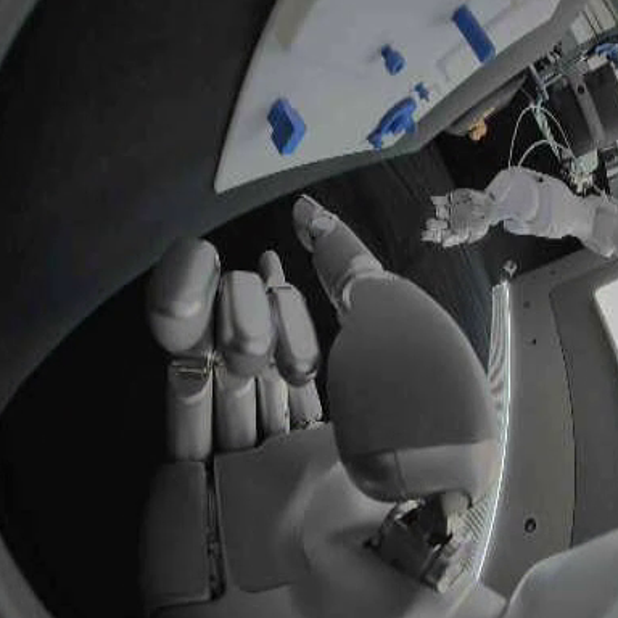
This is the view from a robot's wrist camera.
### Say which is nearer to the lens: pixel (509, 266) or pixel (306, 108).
Pixel (306, 108) is in front.

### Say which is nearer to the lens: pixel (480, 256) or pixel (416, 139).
Pixel (416, 139) is in front.

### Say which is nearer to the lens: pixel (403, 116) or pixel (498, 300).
Pixel (403, 116) is in front.

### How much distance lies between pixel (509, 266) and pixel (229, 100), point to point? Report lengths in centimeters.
Best guess: 328.8 centimeters.

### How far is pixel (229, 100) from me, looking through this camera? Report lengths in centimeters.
About 9.7 centimeters from the camera.

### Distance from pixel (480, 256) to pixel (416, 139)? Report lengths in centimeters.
About 237.6 centimeters apart.

